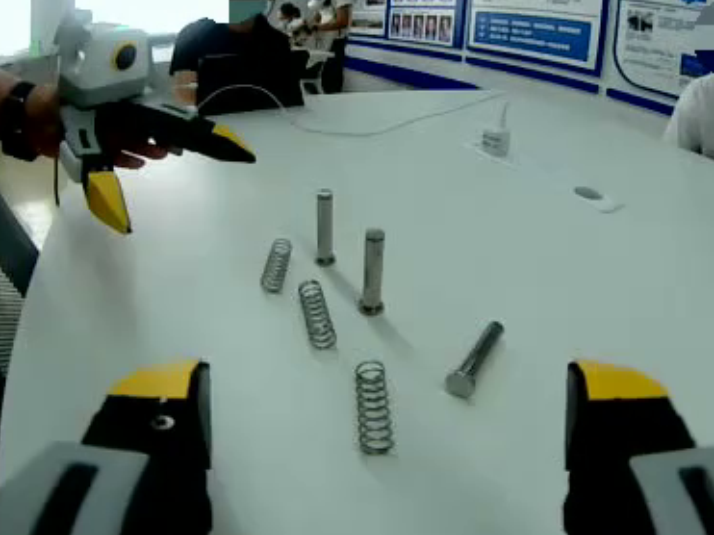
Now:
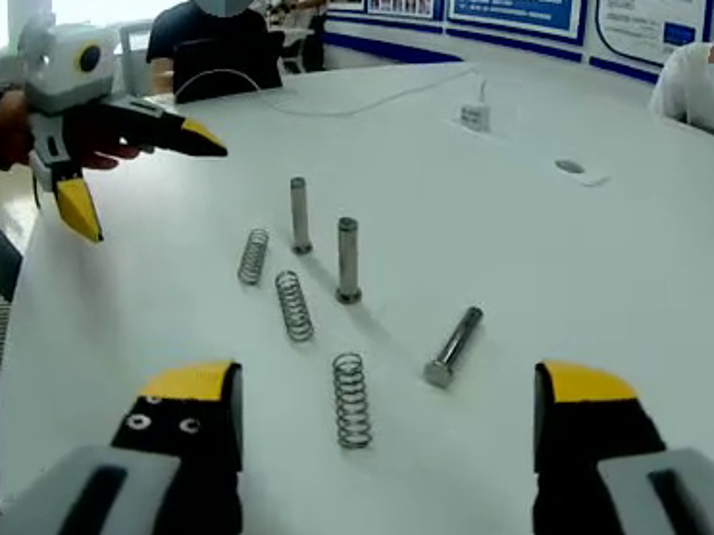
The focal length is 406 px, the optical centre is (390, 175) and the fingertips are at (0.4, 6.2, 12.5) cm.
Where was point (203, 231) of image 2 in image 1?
[226, 238]
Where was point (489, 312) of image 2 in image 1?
[508, 326]
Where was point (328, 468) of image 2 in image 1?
[347, 473]
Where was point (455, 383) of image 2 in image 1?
[476, 394]
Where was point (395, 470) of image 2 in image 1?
[414, 477]
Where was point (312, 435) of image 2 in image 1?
[333, 441]
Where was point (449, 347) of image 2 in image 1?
[471, 359]
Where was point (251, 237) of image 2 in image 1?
[274, 247]
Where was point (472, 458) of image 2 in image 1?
[491, 467]
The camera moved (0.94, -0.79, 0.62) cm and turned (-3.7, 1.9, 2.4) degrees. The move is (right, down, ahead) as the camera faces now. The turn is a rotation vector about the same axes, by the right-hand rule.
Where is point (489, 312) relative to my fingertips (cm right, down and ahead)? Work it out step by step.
Same point in image 1: (508, 326)
Lens distortion: too large to triangulate
Depth by eye ≈ 24.9 cm
Right of the camera ≈ 6.5 cm
Down from the camera ≈ 8.9 cm
From the fingertips = (right, down, depth) − fingertips = (6.5, 8.9, 24.9) − (0.4, 6.2, 12.5) = (6.1, 2.7, 12.4) cm
If I closed now, would that point be between the fingertips? no
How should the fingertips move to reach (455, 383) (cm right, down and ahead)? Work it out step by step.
Same point in image 1: (476, 394)
Lens distortion: too large to triangulate
Depth by eye ≈ 19.6 cm
Right of the camera ≈ 3.5 cm
Down from the camera ≈ 11.2 cm
From the fingertips = (right, down, depth) − fingertips = (3.5, 11.2, 19.6) − (0.4, 6.2, 12.5) = (3.1, 5.0, 7.1) cm
If I closed now, would that point be between the fingertips? no
